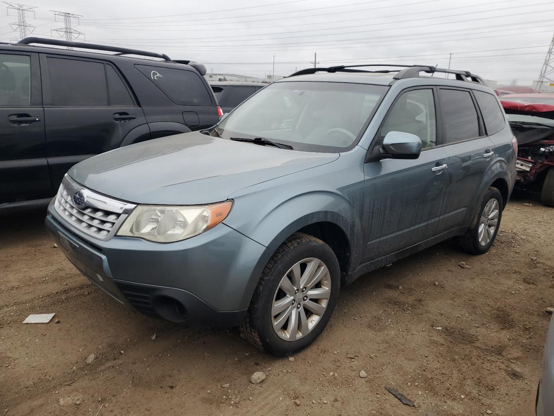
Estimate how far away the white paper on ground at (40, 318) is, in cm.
300.8
